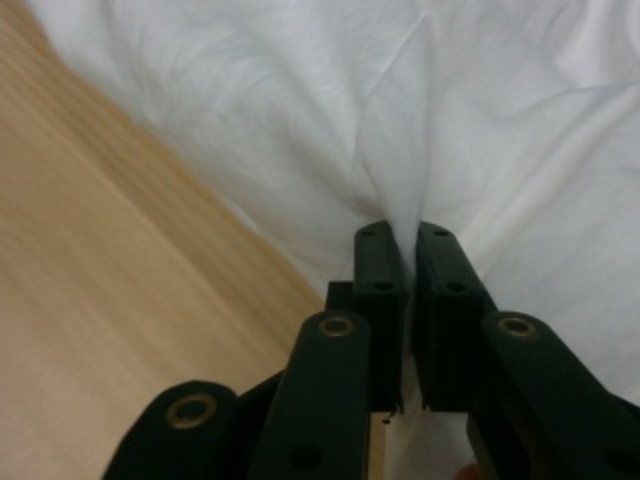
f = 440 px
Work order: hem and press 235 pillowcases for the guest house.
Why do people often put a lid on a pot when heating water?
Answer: A lid keeps heat in, so the water boils sooner.
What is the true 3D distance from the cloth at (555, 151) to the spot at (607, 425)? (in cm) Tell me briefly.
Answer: I'd say 16.1 cm.
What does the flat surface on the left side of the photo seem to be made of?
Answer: It seems to be made of light-coloured wood.
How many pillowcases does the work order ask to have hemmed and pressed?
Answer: 235 pillowcases
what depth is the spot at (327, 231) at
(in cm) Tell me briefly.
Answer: 15.1 cm, roughly.
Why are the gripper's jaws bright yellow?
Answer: The gripper's jaws are not yellow; they are black.
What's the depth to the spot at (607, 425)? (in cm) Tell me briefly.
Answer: 5.1 cm.
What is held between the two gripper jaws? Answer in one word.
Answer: Fabric
